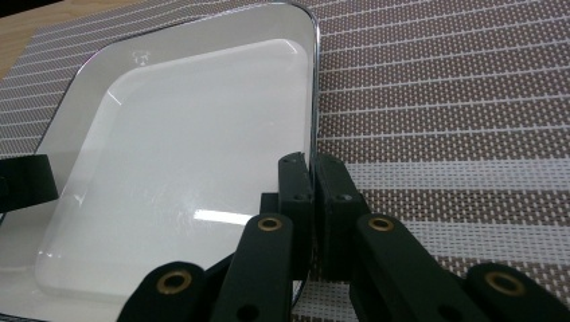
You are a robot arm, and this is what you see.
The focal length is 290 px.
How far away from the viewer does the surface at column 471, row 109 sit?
It's 110 millimeters away.

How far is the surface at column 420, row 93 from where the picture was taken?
Approximately 120 millimeters.

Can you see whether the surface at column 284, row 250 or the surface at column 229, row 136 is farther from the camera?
The more distant is the surface at column 229, row 136.

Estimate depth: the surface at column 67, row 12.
Estimated at 270 millimeters.

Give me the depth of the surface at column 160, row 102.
The depth is 168 millimeters.

